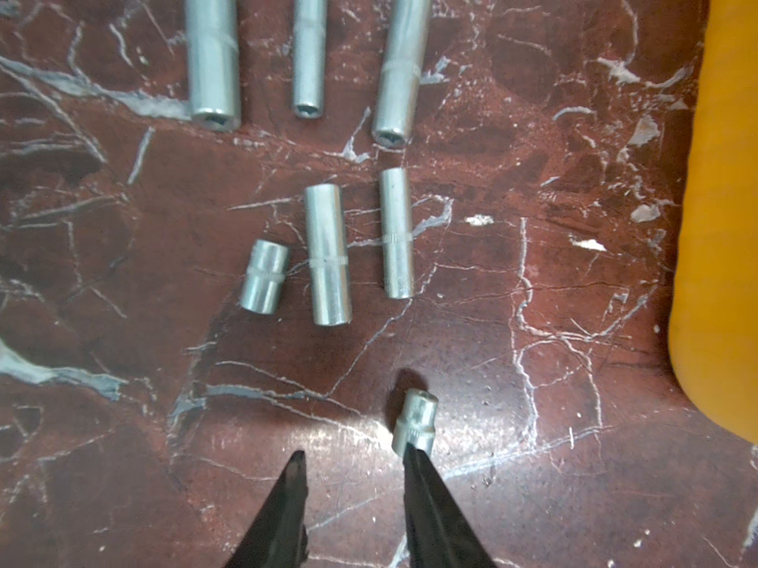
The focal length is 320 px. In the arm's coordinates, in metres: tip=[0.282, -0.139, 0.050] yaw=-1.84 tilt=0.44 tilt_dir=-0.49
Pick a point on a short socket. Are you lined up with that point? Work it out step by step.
Short socket: at (415, 421)
Where the gripper would land: (348, 408)
Offset right in the image ≈ 0.026 m
Offset up in the image ≈ -0.004 m
Image right, in the arm's axes = (cos(yaw), sin(yaw)) = (cos(-1.84), sin(-1.84)) = (-0.266, -0.964)
Image up, in the arm's axes = (-sin(yaw), cos(yaw)) = (0.964, -0.266)
Move = offset right × image right + offset up × image up = 0.026 × (-0.266, -0.964) + (-0.004) × (0.964, -0.266) = (-0.011, -0.024) m
New position = tip + move = (0.282, -0.139) + (-0.011, -0.024) = (0.271, -0.163) m
Distance to move = √((-0.011)² + (-0.024)²) = 0.026 m
Lined up (within 0.02 m)? 0.026 ≥ 0.02, so no
